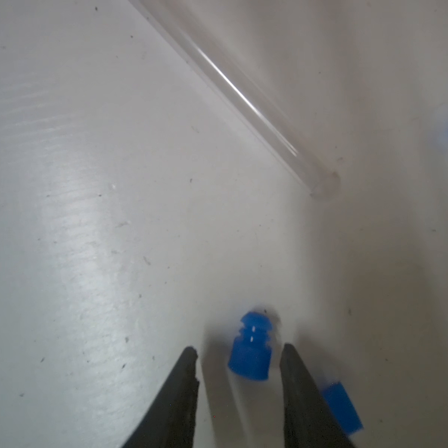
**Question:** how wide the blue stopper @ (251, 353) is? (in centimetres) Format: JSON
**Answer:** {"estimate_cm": 1.5}

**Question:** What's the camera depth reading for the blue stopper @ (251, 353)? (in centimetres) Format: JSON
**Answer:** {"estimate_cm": 9.7}

